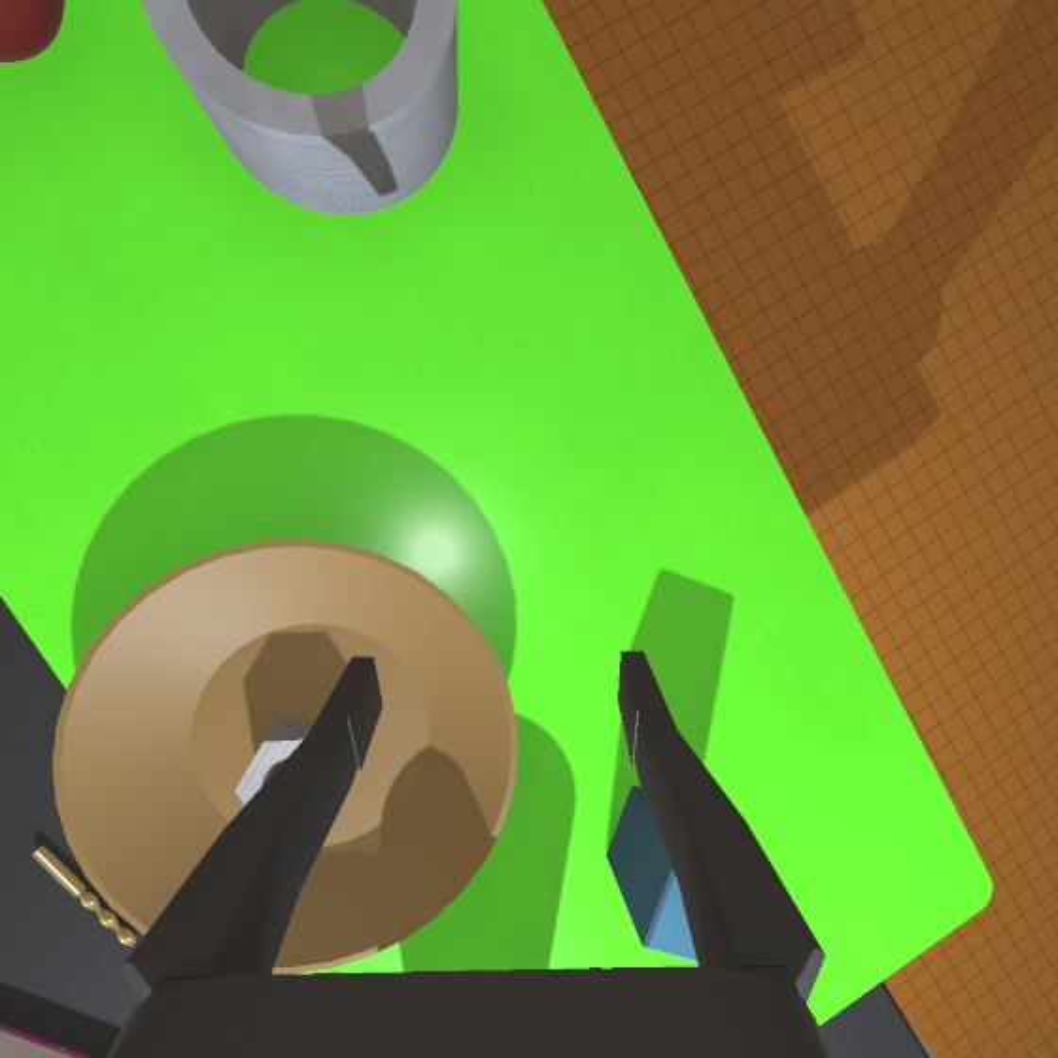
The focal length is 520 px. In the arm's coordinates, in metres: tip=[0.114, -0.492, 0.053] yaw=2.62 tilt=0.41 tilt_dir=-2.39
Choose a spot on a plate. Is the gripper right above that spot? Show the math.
Plate: pixel (265, 667)
Spot straight below the gripper: (485, 610)
Error right in the picture ≈ -0.096 m
Error up in the picture ≈ -0.019 m
Picture right, in the arm's axes = (cos(yaw), sin(yaw)) = (cos(2.62), sin(2.62)) = (-0.867, 0.498)
Picture up, in the arm's axes = (-sin(yaw), cos(yaw)) = (-0.498, -0.867)
Move = error right × picture right + error up × picture up = -0.096 × (-0.867, 0.498) + (-0.019) × (-0.498, -0.867) = (0.093, -0.031) m
Target = tip + move = (0.114, -0.492) + (0.093, -0.031) = (0.207, -0.523) m
Distance to move = √(0.093² + (-0.031)²) = 0.098 m
Lined up (within 0.02 m)? 0.098 ≥ 0.02, so no
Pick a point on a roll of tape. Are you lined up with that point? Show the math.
Roll of tape: pixel (331, 133)
Spot straight below the gripper: (485, 610)
Error right in the picture ≈ -0.049 m
Error up in the picture ≈ 0.176 m
Picture right, in the arm's axes = (cos(yaw), sin(yaw)) = (cos(2.62), sin(2.62)) = (-0.867, 0.498)
Picture up, in the arm's axes = (-sin(yaw), cos(yaw)) = (-0.498, -0.867)
Move = error right × picture right + error up × picture up = -0.049 × (-0.867, 0.498) + 0.176 × (-0.498, -0.867) = (-0.045, -0.177) m
Target = tip + move = (0.114, -0.492) + (-0.045, -0.177) = (0.069, -0.669) m
Distance to move = √((-0.045)² + (-0.177)²) = 0.183 m
Lined up (within 0.02 m)? 0.183 ≥ 0.02, so no
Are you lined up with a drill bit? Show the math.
Drill bit: pixel (80, 890)
Spot straight below the gripper: (485, 610)
Error right in the picture ≈ -0.176 m
Error up in the picture ≈ -0.111 m
Picture right, in the arm's axes = (cos(yaw), sin(yaw)) = (cos(2.62), sin(2.62)) = (-0.867, 0.498)
Picture up, in the arm's axes = (-sin(yaw), cos(yaw)) = (-0.498, -0.867)
Move = error right × picture right + error up × picture up = -0.176 × (-0.867, 0.498) + (-0.111) × (-0.498, -0.867) = (0.208, 0.009) m
Target = tip + move = (0.114, -0.492) + (0.208, 0.009) = (0.322, -0.483) m
Distance to move = √(0.208² + 0.009²) = 0.208 m
Lined up (within 0.02 m)? 0.208 ≥ 0.02, so no
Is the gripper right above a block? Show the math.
Block: pixel (648, 881)
Spot straight below the gripper: (485, 610)
Error right in the picture ≈ 0.060 m
Error up in the picture ≈ -0.105 m
Picture right, in the arm's axes = (cos(yaw), sin(yaw)) = (cos(2.62), sin(2.62)) = (-0.867, 0.498)
Picture up, in the arm's axes = (-sin(yaw), cos(yaw)) = (-0.498, -0.867)
Move = error right × picture right + error up × picture up = 0.060 × (-0.867, 0.498) + (-0.105) × (-0.498, -0.867) = (0.000, 0.121) m
Target = tip + move = (0.114, -0.492) + (0.000, 0.121) = (0.114, -0.371) m
Distance to move = √(0.000² + 0.121²) = 0.121 m
Lined up (within 0.02 m)? 0.121 ≥ 0.02, so no
